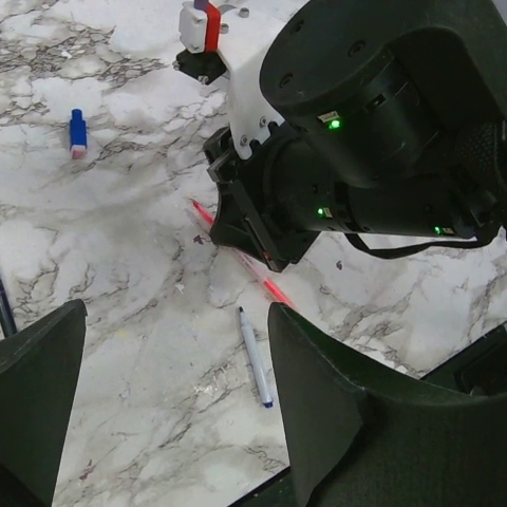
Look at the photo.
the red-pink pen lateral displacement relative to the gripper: 3 inches to the right
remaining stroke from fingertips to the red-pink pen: 6 inches
